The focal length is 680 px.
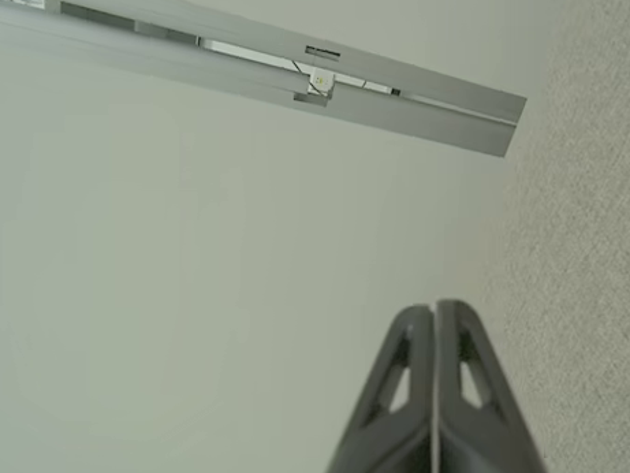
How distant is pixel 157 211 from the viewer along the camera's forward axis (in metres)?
0.823

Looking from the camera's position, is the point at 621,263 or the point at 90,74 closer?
the point at 621,263

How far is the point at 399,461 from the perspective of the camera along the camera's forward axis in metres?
0.074

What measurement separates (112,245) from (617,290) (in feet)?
2.298

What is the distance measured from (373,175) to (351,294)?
0.174m

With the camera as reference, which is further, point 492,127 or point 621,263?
point 492,127

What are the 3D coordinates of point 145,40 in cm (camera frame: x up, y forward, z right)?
(19.6, 71.5, -16.8)

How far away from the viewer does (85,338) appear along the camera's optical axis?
36.77 inches

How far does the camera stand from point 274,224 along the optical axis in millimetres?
825

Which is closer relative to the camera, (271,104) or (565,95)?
(565,95)

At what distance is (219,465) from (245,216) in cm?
45.9

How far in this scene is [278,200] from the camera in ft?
2.643

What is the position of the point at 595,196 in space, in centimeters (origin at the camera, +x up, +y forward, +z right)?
(1.8, 28.4, 12.2)

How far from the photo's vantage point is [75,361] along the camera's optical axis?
957mm

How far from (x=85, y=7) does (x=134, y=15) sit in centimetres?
4.8

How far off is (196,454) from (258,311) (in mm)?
305

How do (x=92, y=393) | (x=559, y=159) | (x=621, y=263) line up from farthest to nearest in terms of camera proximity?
(x=92, y=393)
(x=559, y=159)
(x=621, y=263)

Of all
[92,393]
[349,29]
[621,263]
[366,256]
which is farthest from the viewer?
[92,393]

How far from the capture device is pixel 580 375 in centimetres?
26.4

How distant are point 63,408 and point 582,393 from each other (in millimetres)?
897

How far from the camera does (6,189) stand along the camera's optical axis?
2.680ft

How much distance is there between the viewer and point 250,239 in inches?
32.98

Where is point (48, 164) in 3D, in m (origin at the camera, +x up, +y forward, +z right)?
(0.079, 0.798, -0.292)
